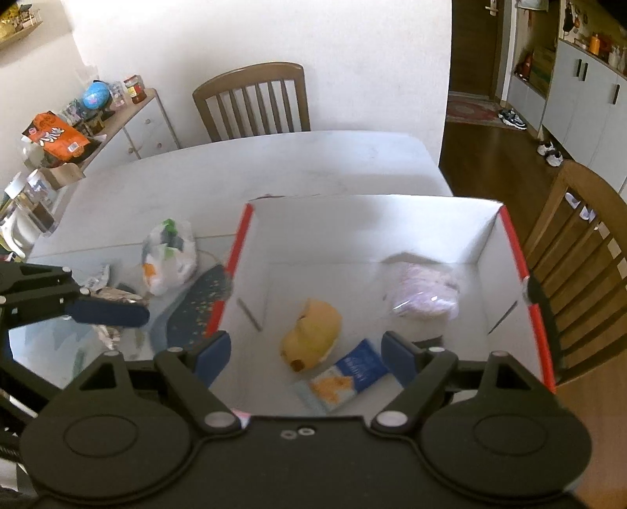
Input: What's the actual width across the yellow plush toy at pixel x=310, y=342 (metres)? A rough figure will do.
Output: ~0.04 m
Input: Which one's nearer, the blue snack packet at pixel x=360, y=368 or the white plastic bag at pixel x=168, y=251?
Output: the blue snack packet
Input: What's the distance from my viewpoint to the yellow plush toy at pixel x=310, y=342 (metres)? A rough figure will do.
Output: ~0.27 m
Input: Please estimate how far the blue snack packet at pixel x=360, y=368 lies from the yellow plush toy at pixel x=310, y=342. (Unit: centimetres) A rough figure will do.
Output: ~6 cm
